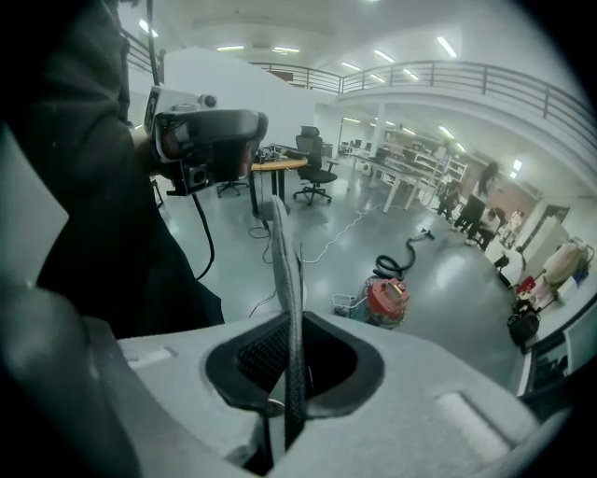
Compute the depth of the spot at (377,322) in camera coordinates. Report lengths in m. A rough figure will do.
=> about 0.6 meters
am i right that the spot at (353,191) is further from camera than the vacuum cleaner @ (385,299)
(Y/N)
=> Y
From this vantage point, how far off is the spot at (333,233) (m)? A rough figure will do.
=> about 1.7 meters
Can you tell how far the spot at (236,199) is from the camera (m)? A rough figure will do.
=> about 2.2 meters
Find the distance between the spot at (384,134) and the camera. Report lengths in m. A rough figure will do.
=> about 3.3 meters
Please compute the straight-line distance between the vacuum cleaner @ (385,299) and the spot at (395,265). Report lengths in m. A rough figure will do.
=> about 0.9 meters
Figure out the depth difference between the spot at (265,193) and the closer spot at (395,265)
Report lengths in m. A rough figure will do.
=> about 1.1 meters
